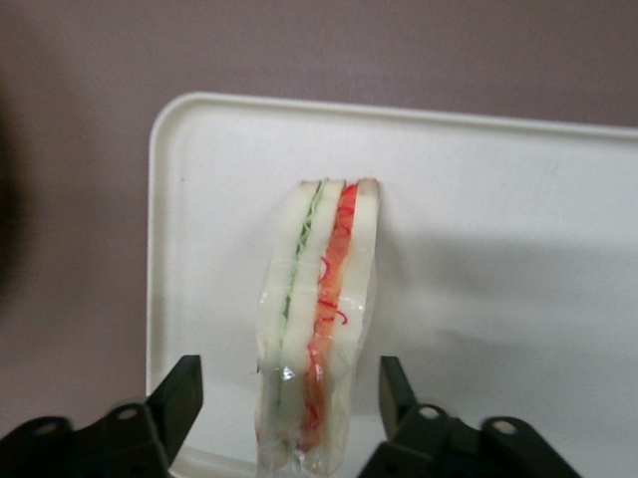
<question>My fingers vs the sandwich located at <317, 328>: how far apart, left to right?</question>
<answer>0.010 metres right</answer>
